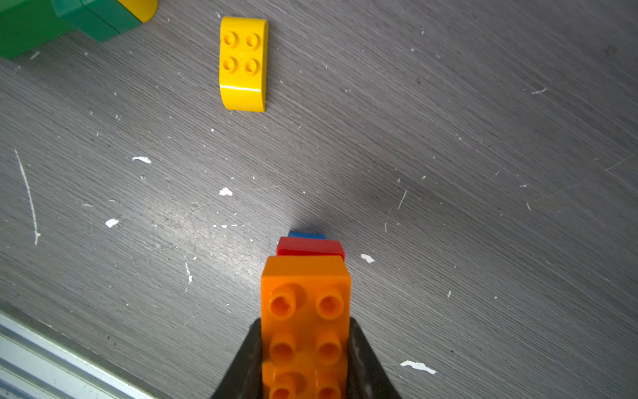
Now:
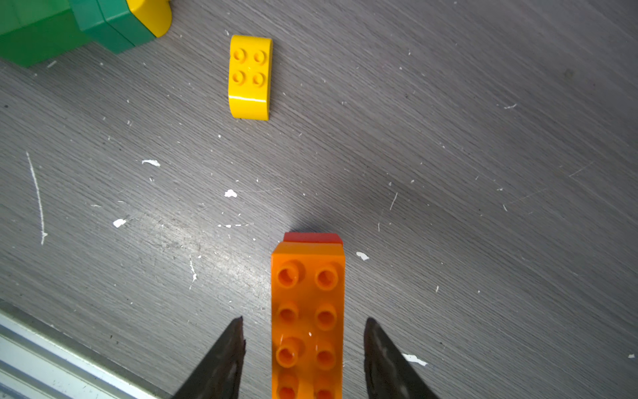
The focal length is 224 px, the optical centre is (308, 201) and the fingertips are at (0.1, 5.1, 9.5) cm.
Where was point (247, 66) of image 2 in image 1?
[239, 51]
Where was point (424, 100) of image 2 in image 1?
[439, 86]
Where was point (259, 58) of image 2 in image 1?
[252, 42]
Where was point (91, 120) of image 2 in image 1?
[79, 115]
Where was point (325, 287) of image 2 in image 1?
[328, 316]
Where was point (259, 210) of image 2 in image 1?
[255, 209]
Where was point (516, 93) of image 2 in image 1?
[547, 75]
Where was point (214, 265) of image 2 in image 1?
[210, 267]
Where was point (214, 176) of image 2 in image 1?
[208, 173]
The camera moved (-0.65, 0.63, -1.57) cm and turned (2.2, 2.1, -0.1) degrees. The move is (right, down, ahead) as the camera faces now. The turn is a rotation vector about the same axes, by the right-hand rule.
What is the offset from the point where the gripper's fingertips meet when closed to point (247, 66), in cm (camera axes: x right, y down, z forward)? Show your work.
Same point in image 1: (239, 51)
Lens distortion: small
With the camera's turn undone = (239, 51) rotated by (-2.2, -2.1, 0.1) degrees = (232, 61)
Disparity in x = 232 - 247 = -15 px
Pixels from centre = 232 - 308 = -76 px
Depth = (focal length × move right - pixels from centre × move ahead) / disparity = (224 × (-0.65) - (-76) × (-1.57)) / (-15) = (-145.6 - 119.32) / (-15) = -264.92 / (-15) = 17.7 cm
Right of the camera ≈ -4.8 cm
Down from the camera ≈ -10.0 cm
Offset = (right, down, depth) - fingertips = (-4.8, -10.0, 17.7) - (0.1, 5.1, 9.5) = (-4.9, -15.1, 8.2) cm
Would the fingertips close on that exact spot? no
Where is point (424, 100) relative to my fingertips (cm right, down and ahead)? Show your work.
Same point in image 1: (439, 86)
Lens distortion: small
With the camera's turn undone = (439, 86) rotated by (-2.2, -2.1, 0.1) degrees = (426, 99)
Disparity in x = 426 - 424 = 2 px, too small to triangulate
Depth by eye ≈ 20.3 cm
Right of the camera ≈ 10.6 cm
Down from the camera ≈ -8.6 cm
Offset = (right, down, depth) - fingertips = (10.6, -8.6, 20.3) - (0.1, 5.1, 9.5) = (10.5, -13.7, 10.8) cm
Would the fingertips close on that exact spot? no
